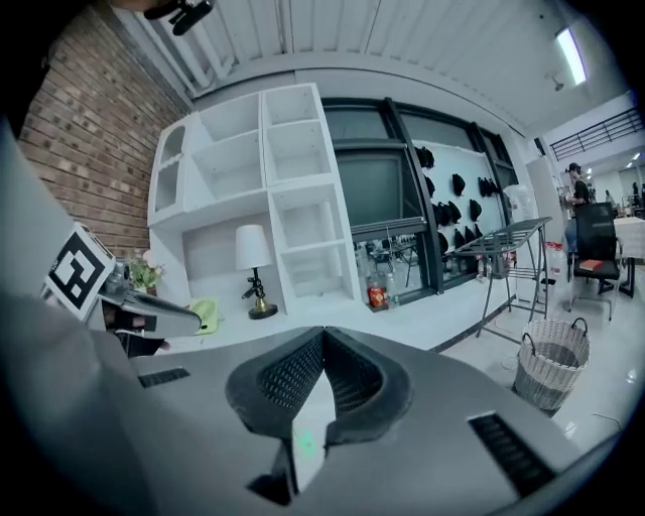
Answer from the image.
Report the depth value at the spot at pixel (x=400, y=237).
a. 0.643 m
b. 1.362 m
b.
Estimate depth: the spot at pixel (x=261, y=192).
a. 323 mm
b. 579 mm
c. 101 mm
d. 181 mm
b.
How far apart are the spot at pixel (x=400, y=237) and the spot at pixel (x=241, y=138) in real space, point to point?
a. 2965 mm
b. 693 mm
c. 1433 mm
c.
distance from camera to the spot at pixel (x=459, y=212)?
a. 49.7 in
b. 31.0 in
a.
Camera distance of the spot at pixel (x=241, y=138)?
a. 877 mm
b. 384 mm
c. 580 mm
c.
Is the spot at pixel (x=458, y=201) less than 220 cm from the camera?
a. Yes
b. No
a.
